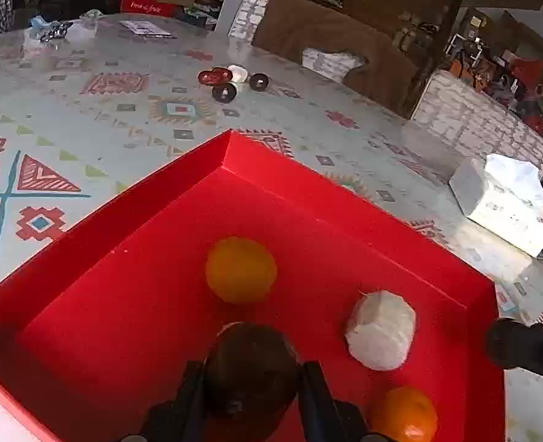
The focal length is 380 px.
**Would you say the white foam-wrapped fruit near [380, 329] lies more than 10 cm from where the camera is? Return JSON.**
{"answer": true}

**Using depth, how far is the white foam-wrapped fruit near [380, 329] from the red tray near [109, 253] in centimetres? Return JSON.**
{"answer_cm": 14.9}

**What's the range from the camera to the point at [377, 403] in centimetres? Return JSON.**
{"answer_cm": 15.8}

**How far apart, point to point, are the dark brown round fruit near [248, 382] and the point at [5, 321] in centimetres? Return JSON.**
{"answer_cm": 11.1}

**Distance of the dark brown round fruit near [248, 382] from the lens in centimetres? Return JSON.**
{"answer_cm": 9.5}

